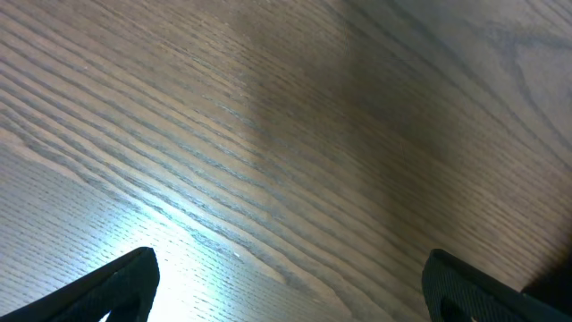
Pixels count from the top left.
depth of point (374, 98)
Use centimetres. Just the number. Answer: 22.1
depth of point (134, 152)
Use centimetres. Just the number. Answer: 19.9
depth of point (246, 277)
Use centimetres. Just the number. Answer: 21.4
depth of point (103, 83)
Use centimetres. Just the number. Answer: 19.4
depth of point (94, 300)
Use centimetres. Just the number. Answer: 6.7
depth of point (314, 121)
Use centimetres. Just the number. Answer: 21.5
